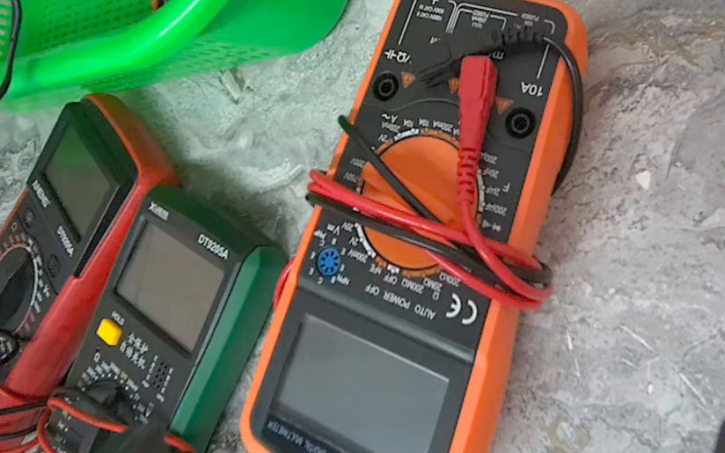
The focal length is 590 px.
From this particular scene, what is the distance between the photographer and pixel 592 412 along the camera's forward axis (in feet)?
0.675

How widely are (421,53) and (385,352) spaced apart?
0.098m

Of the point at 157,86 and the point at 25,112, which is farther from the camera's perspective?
the point at 25,112

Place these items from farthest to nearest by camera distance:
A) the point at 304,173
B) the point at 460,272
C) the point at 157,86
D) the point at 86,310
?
the point at 157,86 > the point at 86,310 > the point at 304,173 > the point at 460,272

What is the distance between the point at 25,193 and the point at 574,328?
324mm

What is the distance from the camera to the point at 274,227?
30.6 centimetres

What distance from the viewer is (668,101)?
19.6 centimetres

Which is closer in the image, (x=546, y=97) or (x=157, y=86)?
(x=546, y=97)

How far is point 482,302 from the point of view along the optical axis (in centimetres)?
18.9

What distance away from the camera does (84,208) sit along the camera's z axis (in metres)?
0.343

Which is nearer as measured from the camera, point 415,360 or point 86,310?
point 415,360

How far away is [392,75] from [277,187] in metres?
0.112

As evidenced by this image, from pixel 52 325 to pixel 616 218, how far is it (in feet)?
0.965

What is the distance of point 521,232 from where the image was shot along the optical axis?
18.8cm

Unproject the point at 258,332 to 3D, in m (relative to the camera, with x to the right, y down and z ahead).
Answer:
(-0.046, 0.043, 0.293)

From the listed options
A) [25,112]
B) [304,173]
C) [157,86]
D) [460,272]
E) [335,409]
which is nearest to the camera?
[460,272]

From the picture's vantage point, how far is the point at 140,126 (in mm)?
358

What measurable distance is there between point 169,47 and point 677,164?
7.27 inches

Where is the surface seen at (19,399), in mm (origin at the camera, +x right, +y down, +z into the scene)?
(-177, 81, 359)

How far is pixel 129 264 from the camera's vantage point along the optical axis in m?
0.316

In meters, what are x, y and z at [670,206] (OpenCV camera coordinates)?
(0.107, -0.006, 0.193)

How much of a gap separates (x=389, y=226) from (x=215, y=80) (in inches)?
7.75

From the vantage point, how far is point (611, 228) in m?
0.206
